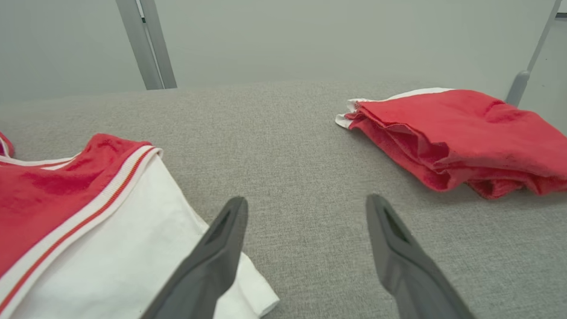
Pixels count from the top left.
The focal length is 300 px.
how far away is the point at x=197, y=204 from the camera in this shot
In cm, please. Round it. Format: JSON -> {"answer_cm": 23}
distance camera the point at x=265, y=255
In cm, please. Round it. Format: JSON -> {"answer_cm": 19}
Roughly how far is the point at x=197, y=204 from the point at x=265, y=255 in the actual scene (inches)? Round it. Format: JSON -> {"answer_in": 3}
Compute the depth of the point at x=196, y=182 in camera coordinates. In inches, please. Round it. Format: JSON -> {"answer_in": 10}
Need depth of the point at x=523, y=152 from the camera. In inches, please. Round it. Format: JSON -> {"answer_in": 8}
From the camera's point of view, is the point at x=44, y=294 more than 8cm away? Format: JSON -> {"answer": true}
